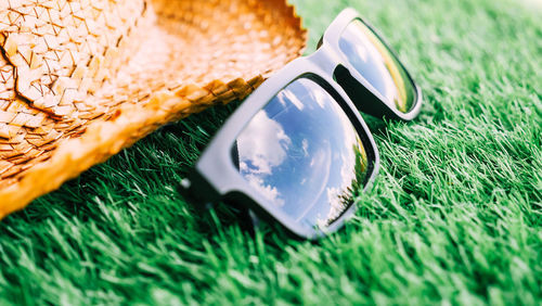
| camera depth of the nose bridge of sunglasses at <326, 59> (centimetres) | 27.7 |
